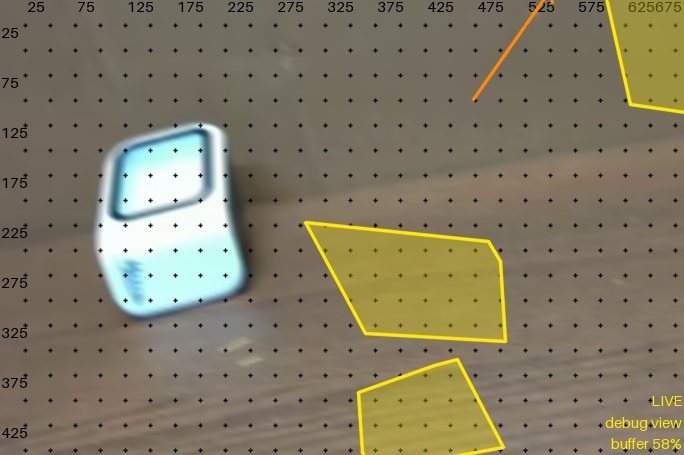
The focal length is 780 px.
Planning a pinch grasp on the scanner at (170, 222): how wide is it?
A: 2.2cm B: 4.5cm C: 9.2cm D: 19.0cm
C: 9.2cm
